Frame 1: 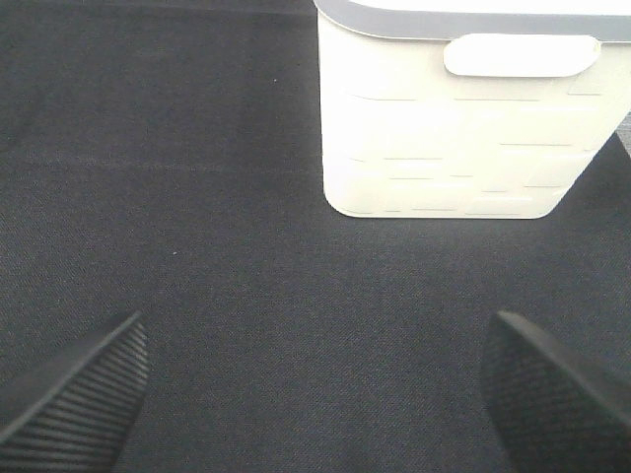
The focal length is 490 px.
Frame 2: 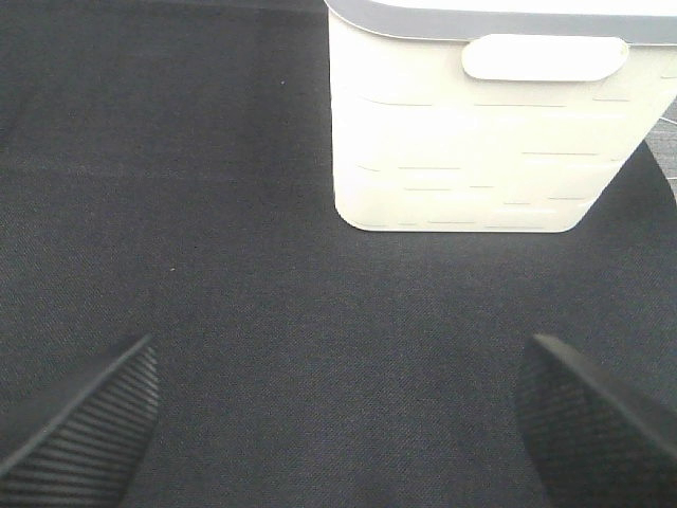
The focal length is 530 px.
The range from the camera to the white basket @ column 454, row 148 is 356mm.
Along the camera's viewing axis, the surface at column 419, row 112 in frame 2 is 327mm out.
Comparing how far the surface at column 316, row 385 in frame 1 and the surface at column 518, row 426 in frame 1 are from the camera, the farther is the surface at column 316, row 385 in frame 1.
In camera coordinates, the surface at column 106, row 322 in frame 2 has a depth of 383mm.
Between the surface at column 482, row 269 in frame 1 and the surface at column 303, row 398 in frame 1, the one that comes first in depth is the surface at column 303, row 398 in frame 1.
